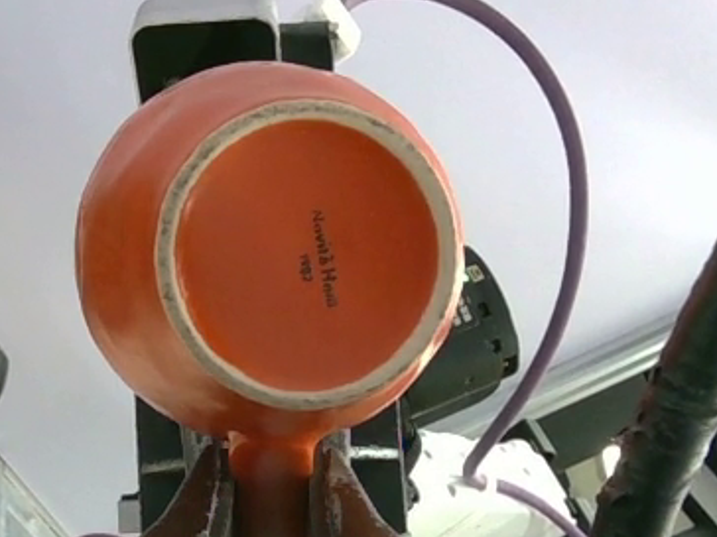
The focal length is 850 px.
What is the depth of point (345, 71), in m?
0.676
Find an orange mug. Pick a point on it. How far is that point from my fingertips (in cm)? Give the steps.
Where the fingertips would meet: pixel (273, 468), depth ≈ 14.9 cm
Orange mug: pixel (268, 235), depth ≈ 10.7 cm
Ahead = object depth - fingertip depth = 10.7 - 14.9 = -4.2 cm
Right of the fingertips ≈ -0.1 cm
Down from the fingertips ≈ -3.5 cm
Total distance = sqrt(ahead^2 + right^2 + down^2) = sqrt((-4.2)^2 + (-0.1)^2 + (-3.5)^2) = 5.5 cm
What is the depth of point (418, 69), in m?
0.689
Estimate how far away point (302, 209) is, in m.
0.108
